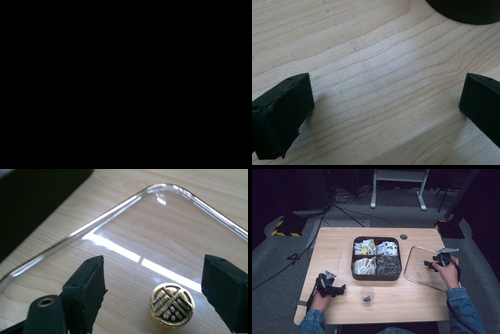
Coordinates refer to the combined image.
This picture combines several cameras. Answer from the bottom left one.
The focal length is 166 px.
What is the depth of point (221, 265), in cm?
8.4
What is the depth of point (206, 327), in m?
0.141
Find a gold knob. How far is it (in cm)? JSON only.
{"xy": [172, 304], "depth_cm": 12.4}
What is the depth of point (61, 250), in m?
0.180
